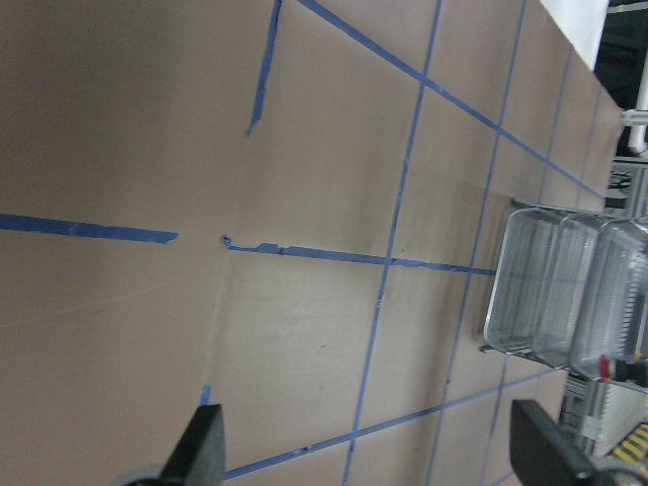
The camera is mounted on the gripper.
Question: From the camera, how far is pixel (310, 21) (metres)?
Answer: 0.449

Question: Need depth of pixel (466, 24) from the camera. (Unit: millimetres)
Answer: 638

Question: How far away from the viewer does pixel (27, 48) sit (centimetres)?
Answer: 29.4

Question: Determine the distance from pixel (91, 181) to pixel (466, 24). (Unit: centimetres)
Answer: 53.3

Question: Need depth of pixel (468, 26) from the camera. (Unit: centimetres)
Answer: 64.3

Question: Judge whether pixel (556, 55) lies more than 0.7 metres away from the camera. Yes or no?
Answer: Yes

